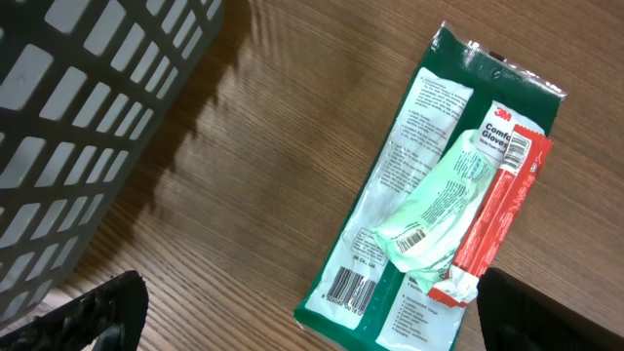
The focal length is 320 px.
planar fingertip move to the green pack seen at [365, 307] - 1.8 in to the right / 5.8 in down
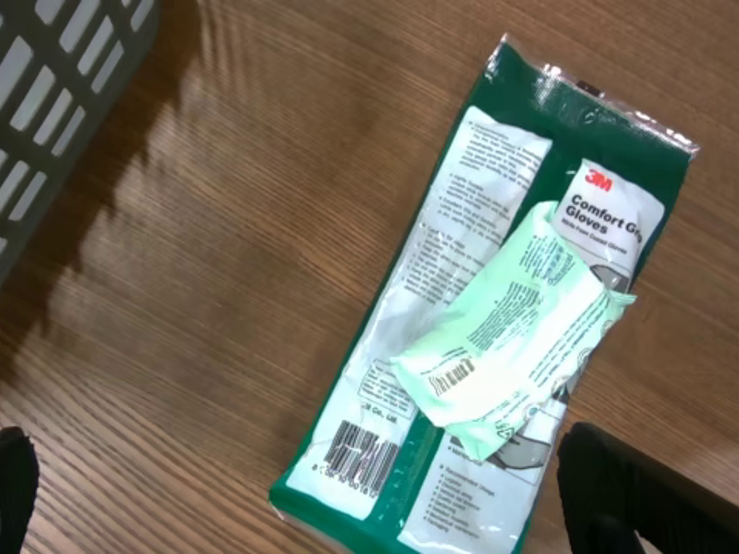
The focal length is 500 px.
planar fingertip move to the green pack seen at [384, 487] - 1.8 in to the right / 5.8 in down
